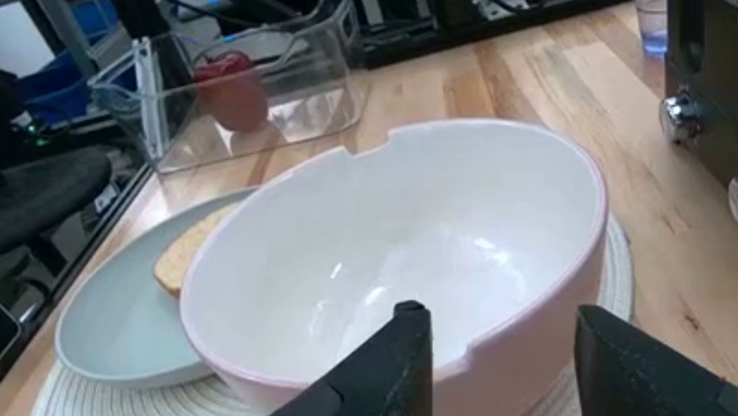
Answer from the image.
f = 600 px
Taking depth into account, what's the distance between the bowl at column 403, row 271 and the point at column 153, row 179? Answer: About 15.7 in, straight-line.
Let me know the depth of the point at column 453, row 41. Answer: About 29.0 in.
